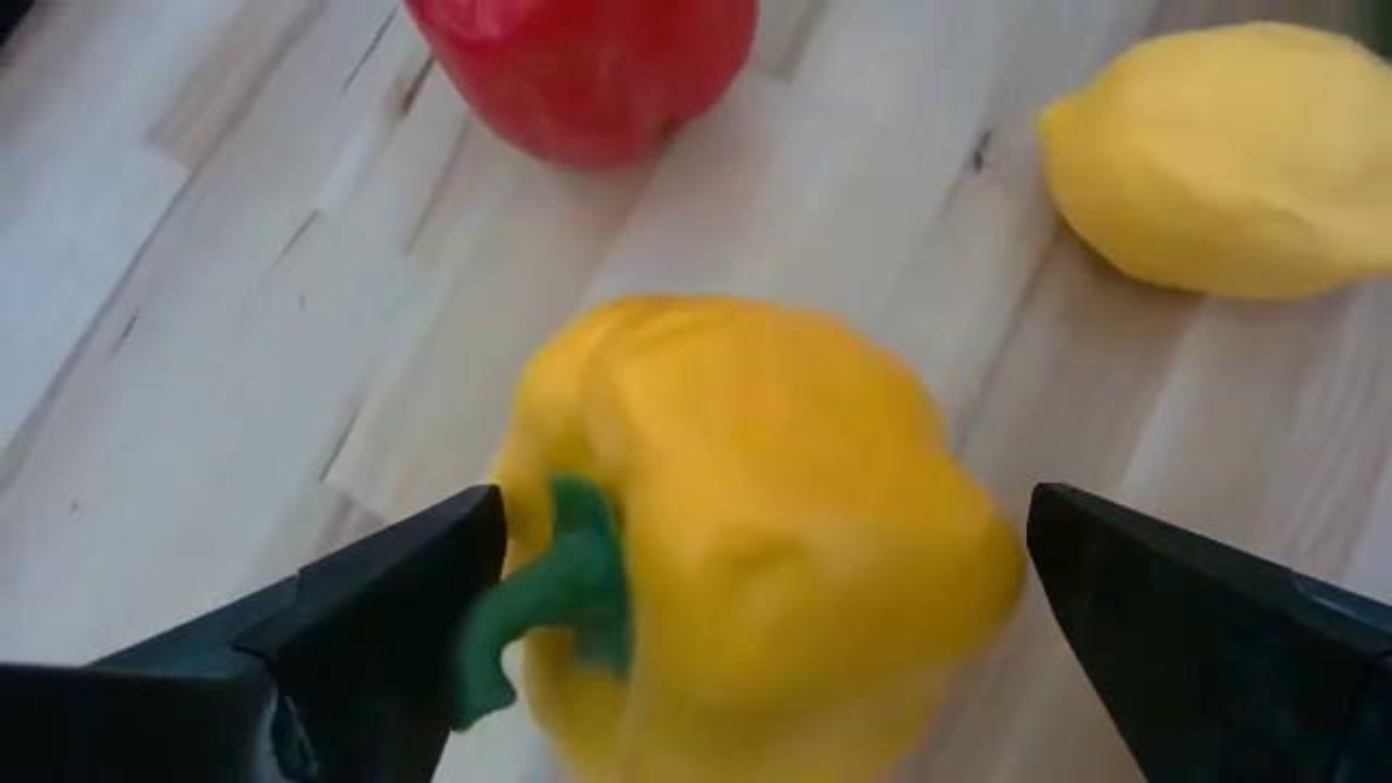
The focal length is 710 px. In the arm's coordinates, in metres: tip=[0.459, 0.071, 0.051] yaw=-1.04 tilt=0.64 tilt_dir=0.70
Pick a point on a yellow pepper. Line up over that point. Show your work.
Yellow pepper: pixel (740, 542)
Going straight down, the gripper lands at: (768, 521)
Gap right in the image ≈ -0.002 m
Gap up in the image ≈ -0.006 m
Image right, in the arm's axes = (cos(yaw), sin(yaw)) = (cos(-1.04), sin(-1.04)) = (0.506, -0.862)
Image up, in the arm's axes = (-sin(yaw), cos(yaw)) = (0.862, 0.506)
Move = gap right × image right + gap up × image up = -0.002 × (0.506, -0.862) + (-0.006) × (0.862, 0.506) = (-0.006, -0.001) m
Target = tip + move = (0.459, 0.071) + (-0.006, -0.001) = (0.453, 0.070) m
Distance to move = √((-0.006)² + (-0.001)²) = 0.006 m
Lined up before the move (within 0.02 m)? 0.006 < 0.02, so yes
